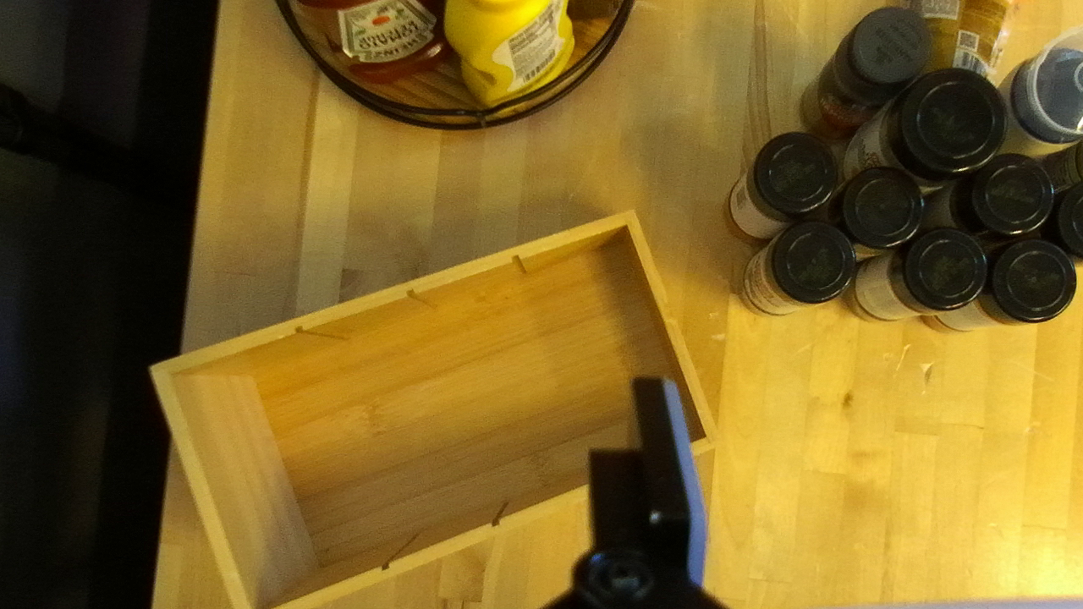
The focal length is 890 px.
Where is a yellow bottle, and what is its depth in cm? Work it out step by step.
Position in the image: (510, 33)
Edges: (444, 14), (565, 7)
Size in pixels = √((565 - 444)² + (14 - 7)²) = 121 px
True size ≈ 6.5 cm
Distance from the camera = focal length · true size / size in pixels = 890 · 6.5 / 121 = 47.8 cm
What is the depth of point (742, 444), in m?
0.57
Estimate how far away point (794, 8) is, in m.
0.58
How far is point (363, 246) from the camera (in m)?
0.59
